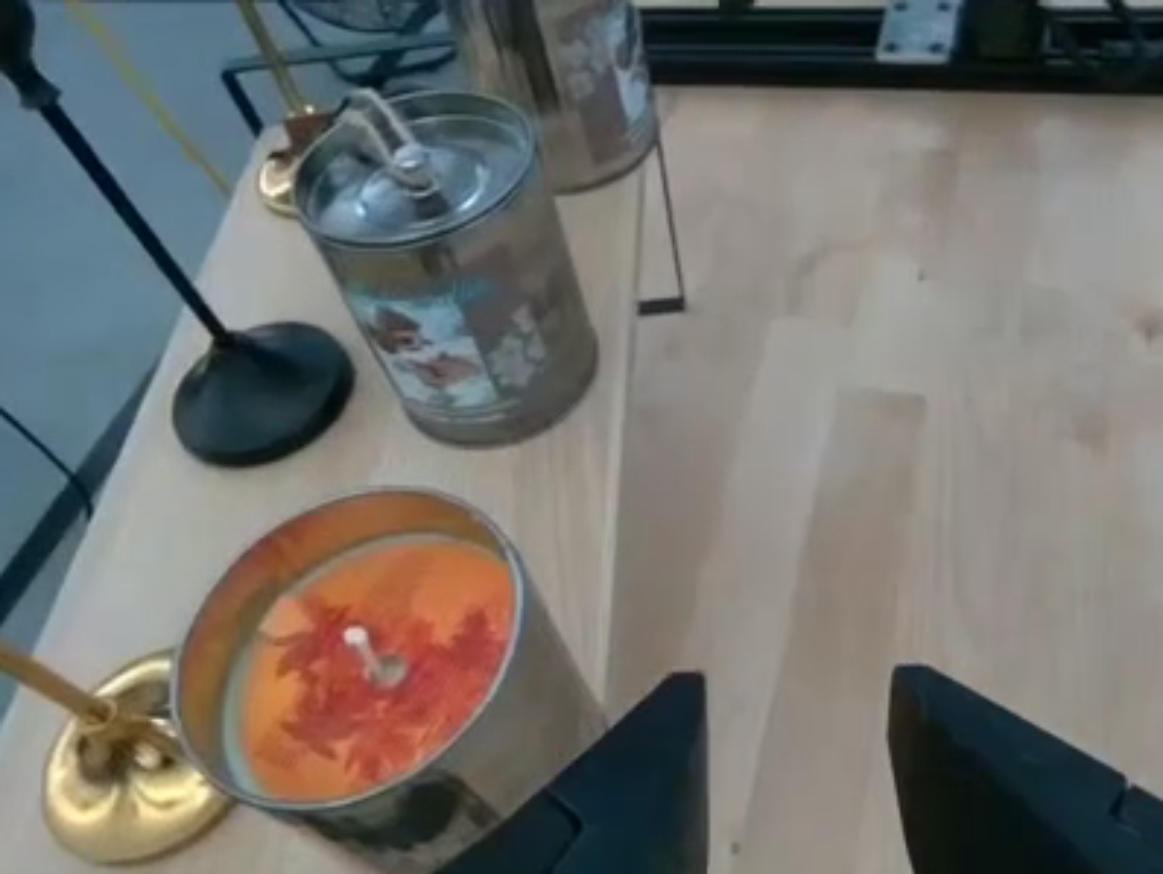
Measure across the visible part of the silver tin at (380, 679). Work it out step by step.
Actual span ≈ 6.9 cm
Opposite edges: (237, 796), (521, 566)
Span in the image = √((521 - 237)² + (796 - 566)²) = 365 px
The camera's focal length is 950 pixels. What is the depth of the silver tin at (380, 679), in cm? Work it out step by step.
Distance from the camera = focal length · actual span / span in the image = 950 · 6.9 / 365 = 18.0 cm
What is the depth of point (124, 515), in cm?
33.6
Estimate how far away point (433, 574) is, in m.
0.209
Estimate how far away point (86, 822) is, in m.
0.270
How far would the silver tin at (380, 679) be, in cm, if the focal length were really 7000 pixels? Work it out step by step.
Distance from the camera = focal length · actual span / span in the image = 7000 · 6.9 / 365 = 132.3 cm
